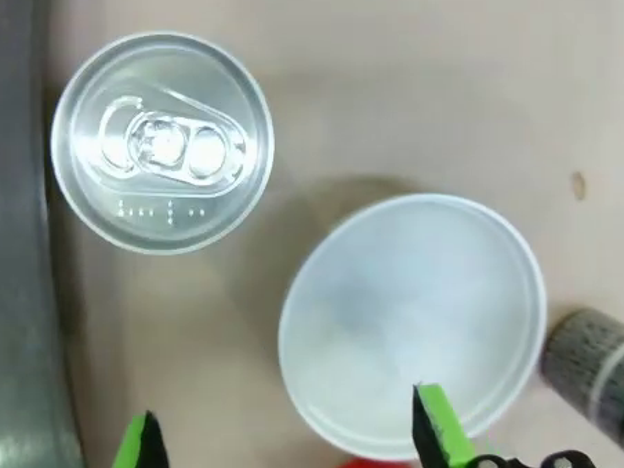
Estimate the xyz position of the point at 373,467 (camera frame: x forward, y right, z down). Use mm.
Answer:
(255, 36, 128)

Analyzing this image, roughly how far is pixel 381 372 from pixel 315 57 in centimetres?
15.8

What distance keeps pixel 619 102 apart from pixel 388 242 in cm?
18.4

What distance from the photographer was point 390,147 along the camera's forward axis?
9.28 inches

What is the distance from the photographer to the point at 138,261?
0.713 ft

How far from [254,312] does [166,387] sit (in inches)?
2.32

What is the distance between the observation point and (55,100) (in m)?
0.195

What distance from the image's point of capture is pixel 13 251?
200 mm

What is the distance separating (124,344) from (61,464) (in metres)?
0.084

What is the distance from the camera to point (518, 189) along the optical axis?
0.851 feet

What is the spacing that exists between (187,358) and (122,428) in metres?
0.054

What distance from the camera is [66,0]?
186 millimetres

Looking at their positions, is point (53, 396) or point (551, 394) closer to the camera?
point (53, 396)

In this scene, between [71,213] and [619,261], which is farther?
[619,261]

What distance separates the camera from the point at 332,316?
238 mm

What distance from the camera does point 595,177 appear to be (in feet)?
0.895

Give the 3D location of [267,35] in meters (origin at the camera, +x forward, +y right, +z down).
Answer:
(0.211, -0.019, -0.089)

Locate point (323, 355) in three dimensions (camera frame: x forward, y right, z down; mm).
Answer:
(239, 6, 59)

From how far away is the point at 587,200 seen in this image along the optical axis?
27.4 centimetres

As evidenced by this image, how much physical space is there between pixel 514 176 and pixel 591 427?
217 millimetres
